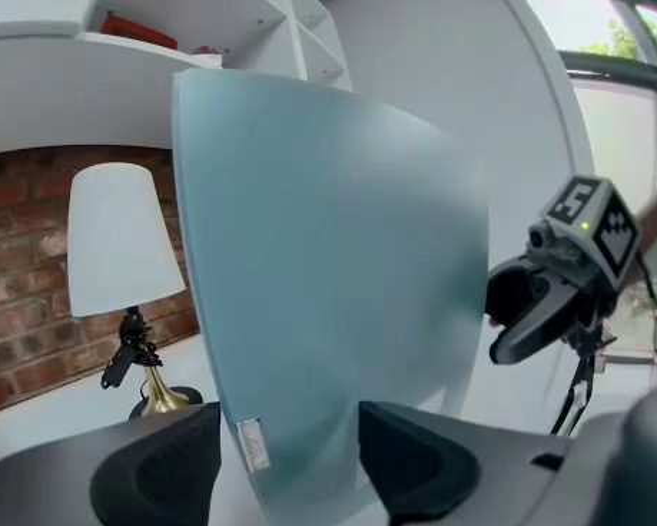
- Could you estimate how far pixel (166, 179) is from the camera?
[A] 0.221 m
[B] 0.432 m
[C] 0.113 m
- B
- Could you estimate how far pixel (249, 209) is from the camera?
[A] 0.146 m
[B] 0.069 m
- B
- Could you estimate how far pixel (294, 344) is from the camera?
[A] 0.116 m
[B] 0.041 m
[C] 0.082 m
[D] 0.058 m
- C
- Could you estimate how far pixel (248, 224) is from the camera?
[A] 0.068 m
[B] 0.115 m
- A
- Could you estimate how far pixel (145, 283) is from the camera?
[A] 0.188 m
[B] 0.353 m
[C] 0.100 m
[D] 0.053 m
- A
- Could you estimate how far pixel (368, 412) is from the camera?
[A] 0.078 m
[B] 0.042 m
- A
